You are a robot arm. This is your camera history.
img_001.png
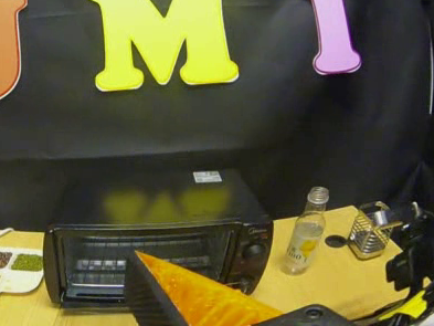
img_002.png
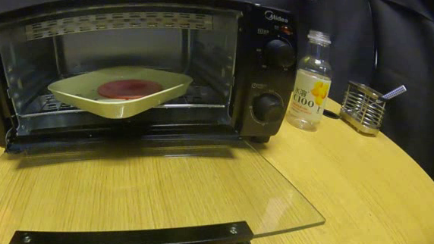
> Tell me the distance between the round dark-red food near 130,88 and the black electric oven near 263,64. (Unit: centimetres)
15.0 cm.
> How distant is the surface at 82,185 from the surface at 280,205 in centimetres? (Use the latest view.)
17.9 cm.
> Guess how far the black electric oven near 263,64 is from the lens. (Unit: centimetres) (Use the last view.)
23.7 cm.
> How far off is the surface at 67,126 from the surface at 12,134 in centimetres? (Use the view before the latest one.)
12.9 cm.
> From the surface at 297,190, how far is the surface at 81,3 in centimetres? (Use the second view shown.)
27.3 cm.
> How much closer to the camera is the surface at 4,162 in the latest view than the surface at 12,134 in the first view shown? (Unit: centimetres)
48.8 cm.
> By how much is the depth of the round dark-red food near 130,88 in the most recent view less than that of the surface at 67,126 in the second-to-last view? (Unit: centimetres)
44.9 cm.
